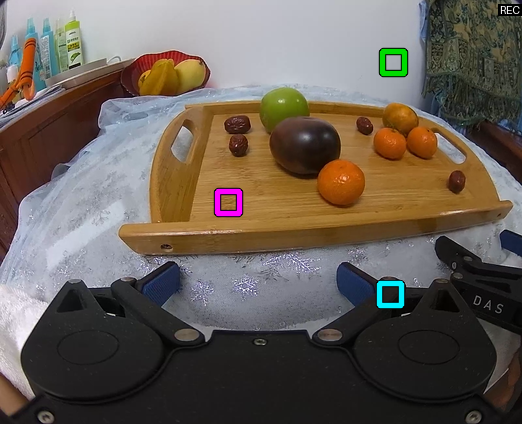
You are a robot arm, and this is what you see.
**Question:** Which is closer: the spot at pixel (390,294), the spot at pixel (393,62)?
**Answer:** the spot at pixel (390,294)

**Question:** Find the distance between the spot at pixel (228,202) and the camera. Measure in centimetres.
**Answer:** 19.2 centimetres

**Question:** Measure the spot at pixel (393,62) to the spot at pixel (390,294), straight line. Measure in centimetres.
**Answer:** 82.6 centimetres

